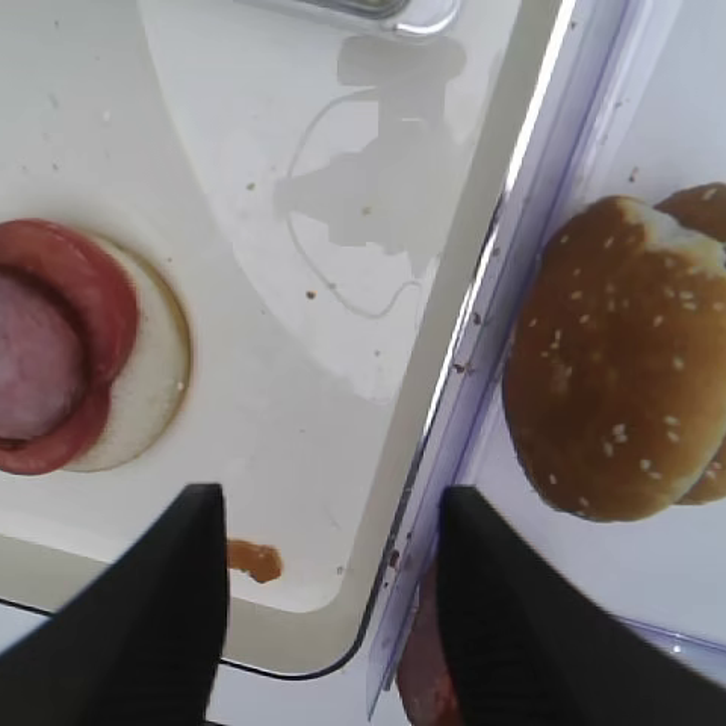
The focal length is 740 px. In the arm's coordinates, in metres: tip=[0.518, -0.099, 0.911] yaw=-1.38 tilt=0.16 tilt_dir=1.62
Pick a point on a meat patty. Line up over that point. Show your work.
Meat patty: at (2, 344)
Where the gripper would land: (395, 296)
Gap right in the image ≈ -0.117 m
Gap up in the image ≈ -0.009 m
Image right, in the arm's axes = (cos(yaw), sin(yaw)) = (cos(-1.38), sin(-1.38)) = (0.190, -0.982)
Image up, in the arm's axes = (-sin(yaw), cos(yaw)) = (0.982, 0.190)
Move = gap right × image right + gap up × image up = -0.117 × (0.190, -0.982) + (-0.009) × (0.982, 0.190) = (-0.031, 0.113) m
New position = tip + move = (0.518, -0.099) + (-0.031, 0.113) = (0.487, 0.014) m
Distance to move = √((-0.031)² + 0.113²) = 0.117 m
Lined up before the move (within 0.02 m)? 0.117 ≥ 0.02, so no
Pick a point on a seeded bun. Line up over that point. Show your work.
Seeded bun: at (626, 369)
Where the gripper would land: (395, 296)
Gap right in the image ≈ 0.056 m
Gap up in the image ≈ 0.011 m (measured parallel to the ground, though from here the point appears below the landing spot)
Image right, in the arm's axes = (cos(yaw), sin(yaw)) = (cos(-1.38), sin(-1.38)) = (0.190, -0.982)
Image up, in the arm's axes = (-sin(yaw), cos(yaw)) = (0.982, 0.190)
Move = gap right × image right + gap up × image up = 0.056 × (0.190, -0.982) + 0.011 × (0.982, 0.190) = (0.021, -0.053) m
New position = tip + move = (0.518, -0.099) + (0.021, -0.053) = (0.539, -0.152) m
Distance to move = √(0.021² + (-0.053)²) = 0.057 m
Lined up before the move (within 0.02 m)? 0.057 ≥ 0.02, so no
